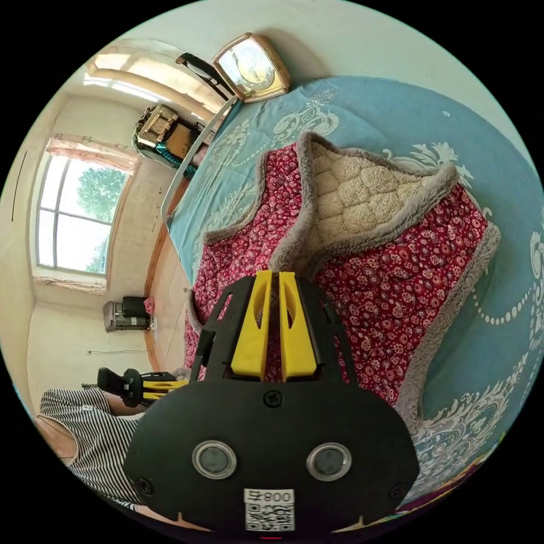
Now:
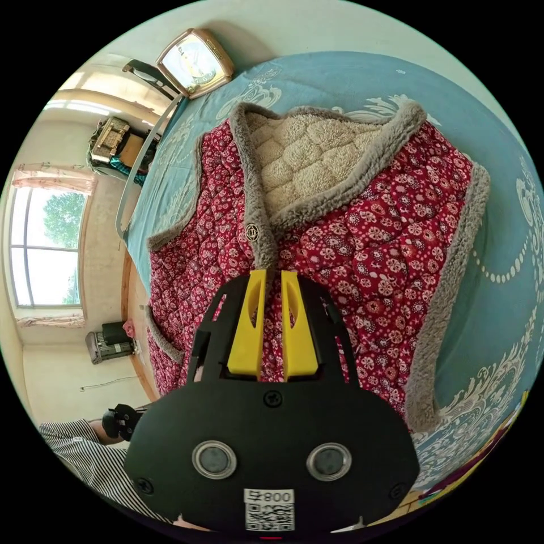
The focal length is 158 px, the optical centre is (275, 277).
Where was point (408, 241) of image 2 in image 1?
[420, 281]
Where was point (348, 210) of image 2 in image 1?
[383, 250]
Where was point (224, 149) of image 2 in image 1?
[288, 173]
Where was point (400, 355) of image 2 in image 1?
[399, 362]
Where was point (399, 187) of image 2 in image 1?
[423, 240]
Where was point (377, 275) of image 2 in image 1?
[393, 302]
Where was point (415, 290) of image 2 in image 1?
[418, 317]
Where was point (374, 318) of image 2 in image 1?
[385, 332]
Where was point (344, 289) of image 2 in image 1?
[369, 308]
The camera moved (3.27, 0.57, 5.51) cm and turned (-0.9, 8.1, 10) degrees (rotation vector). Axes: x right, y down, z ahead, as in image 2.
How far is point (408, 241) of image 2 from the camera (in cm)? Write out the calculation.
Match in image 1: (420, 281)
Lens distortion: too large to triangulate
Depth ≈ 10.3 cm
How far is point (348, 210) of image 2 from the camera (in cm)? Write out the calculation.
Match in image 1: (383, 250)
Lens distortion: too large to triangulate
Depth ≈ 13.2 cm
